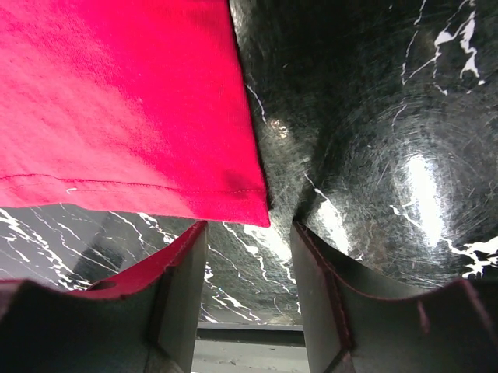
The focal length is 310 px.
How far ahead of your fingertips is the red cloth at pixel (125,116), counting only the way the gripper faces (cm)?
The red cloth at pixel (125,116): 1.9 centimetres.

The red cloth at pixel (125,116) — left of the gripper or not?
yes

